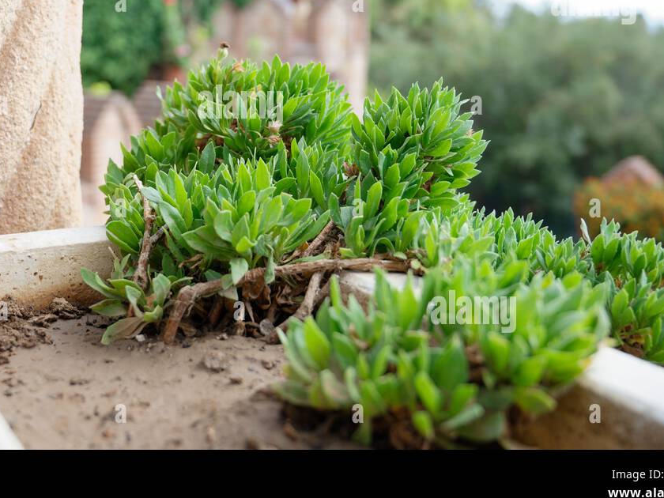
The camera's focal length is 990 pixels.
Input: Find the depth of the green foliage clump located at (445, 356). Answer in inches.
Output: 23.5
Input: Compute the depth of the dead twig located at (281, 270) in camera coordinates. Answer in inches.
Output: 31.7
